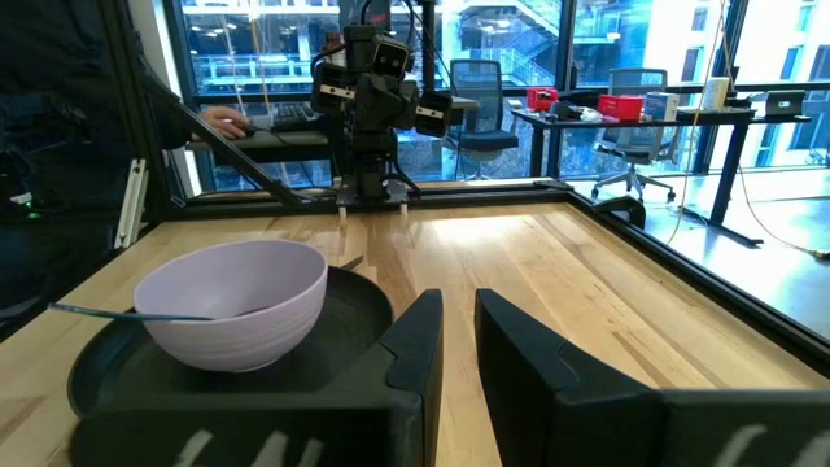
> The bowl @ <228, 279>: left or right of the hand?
left
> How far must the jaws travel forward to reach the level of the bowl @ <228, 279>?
0.264m
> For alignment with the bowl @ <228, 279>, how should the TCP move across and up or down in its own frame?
left 0.197m, down 0.126m
